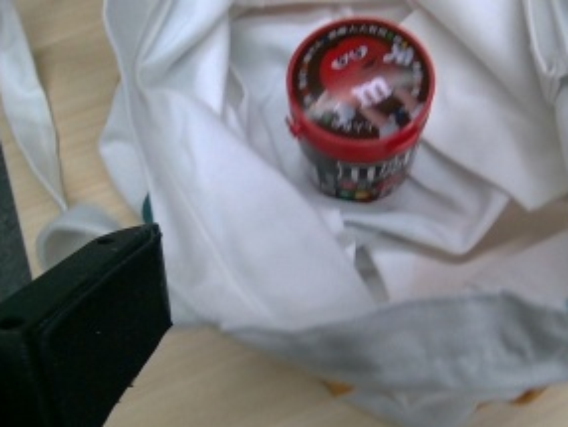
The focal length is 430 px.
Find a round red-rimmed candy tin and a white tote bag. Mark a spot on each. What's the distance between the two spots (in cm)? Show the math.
Round red-rimmed candy tin: pixel (360, 78), depth ≈ 18.2 cm
White tote bag: pixel (302, 253), depth ≈ 18.1 cm
Gap across the image ≈ 7.8 cm
Depth gap = 18.2 - 18.1 = 0.1 cm
Distance = sqrt(gap across the image^2 + depth gap^2) = sqrt(7.8^2 + 0.1^2) = 7.8 cm
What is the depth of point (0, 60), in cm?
27.2
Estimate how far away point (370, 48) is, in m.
0.186
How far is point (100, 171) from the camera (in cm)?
26.2
